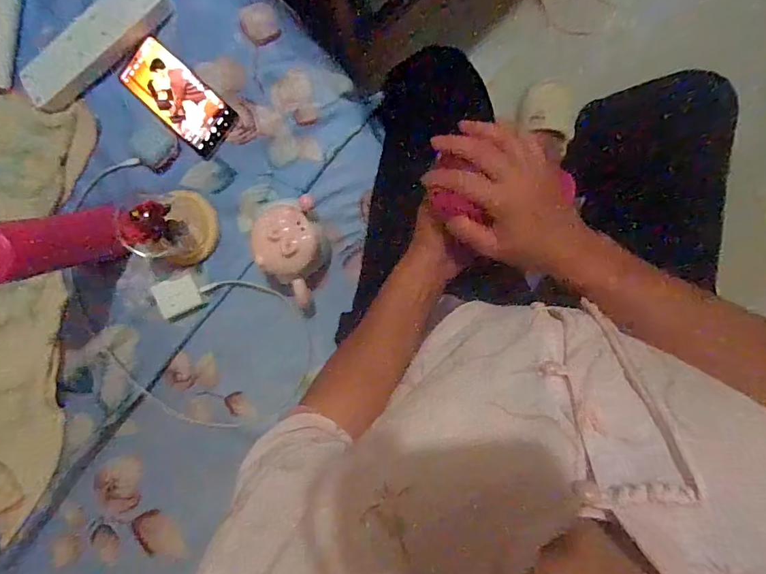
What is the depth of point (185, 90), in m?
0.61
